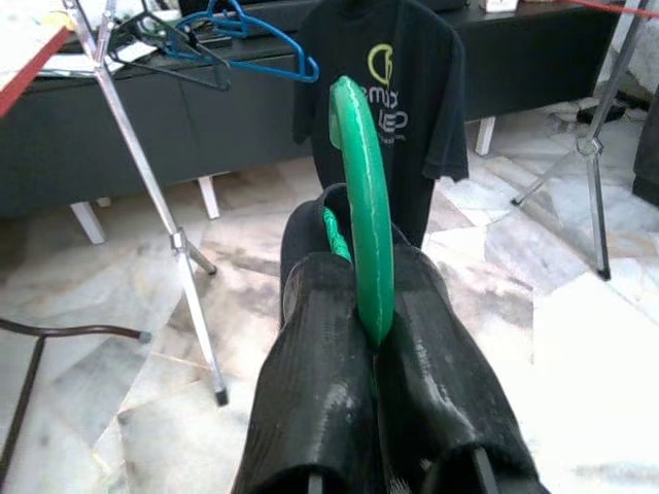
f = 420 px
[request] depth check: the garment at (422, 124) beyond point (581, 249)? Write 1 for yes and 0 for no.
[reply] 0
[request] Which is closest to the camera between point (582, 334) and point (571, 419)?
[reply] point (571, 419)
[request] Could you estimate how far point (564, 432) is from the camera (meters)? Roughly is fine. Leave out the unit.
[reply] 0.85
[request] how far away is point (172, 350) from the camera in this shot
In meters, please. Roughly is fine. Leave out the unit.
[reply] 1.06
